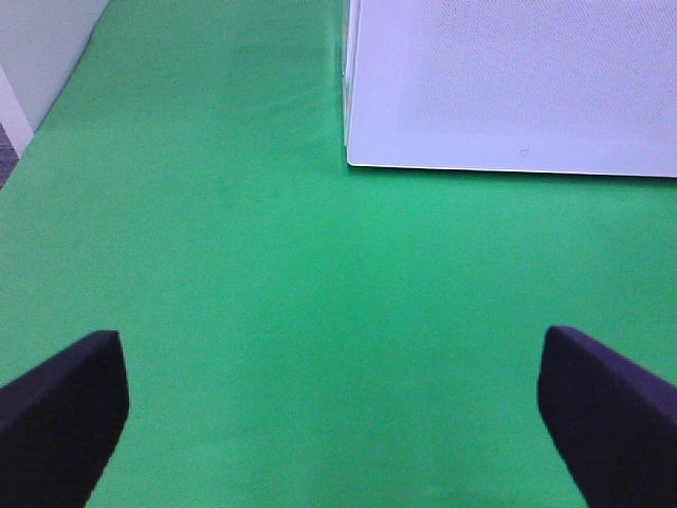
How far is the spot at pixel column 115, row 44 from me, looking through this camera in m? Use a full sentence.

The spot at pixel column 115, row 44 is at a depth of 0.703 metres.

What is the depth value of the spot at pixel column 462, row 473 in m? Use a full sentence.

The distance from the camera to the spot at pixel column 462, row 473 comes out to 0.348 metres.

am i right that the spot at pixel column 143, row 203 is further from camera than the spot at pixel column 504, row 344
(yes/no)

yes

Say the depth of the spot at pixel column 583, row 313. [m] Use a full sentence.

The spot at pixel column 583, row 313 has a depth from the camera of 0.436 metres.

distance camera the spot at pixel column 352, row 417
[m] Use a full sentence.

Relative to the camera, the spot at pixel column 352, row 417 sits at a depth of 0.371 metres.

